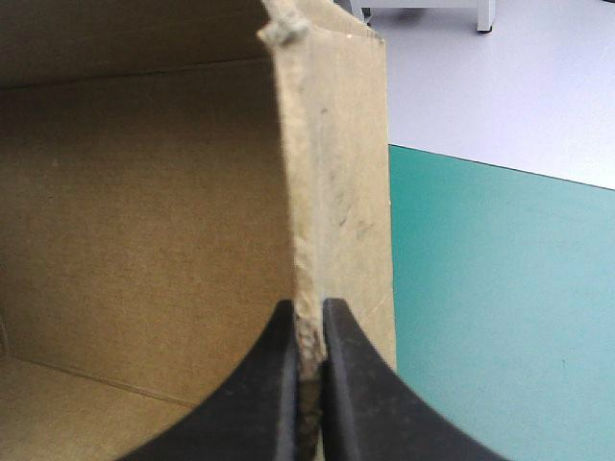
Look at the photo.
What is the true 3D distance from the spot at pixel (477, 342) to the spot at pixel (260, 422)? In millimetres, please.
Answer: 457 mm.
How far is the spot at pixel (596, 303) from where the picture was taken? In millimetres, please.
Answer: 468 mm.
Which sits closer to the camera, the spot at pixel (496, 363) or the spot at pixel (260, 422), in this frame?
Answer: The spot at pixel (260, 422).
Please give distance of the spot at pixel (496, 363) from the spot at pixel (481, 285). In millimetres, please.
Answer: 83 mm.
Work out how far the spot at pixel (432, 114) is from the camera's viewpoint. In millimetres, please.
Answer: 1913 mm.
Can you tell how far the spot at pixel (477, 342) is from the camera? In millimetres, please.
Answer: 477 mm.
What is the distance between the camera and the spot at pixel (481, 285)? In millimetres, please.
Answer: 510 mm.
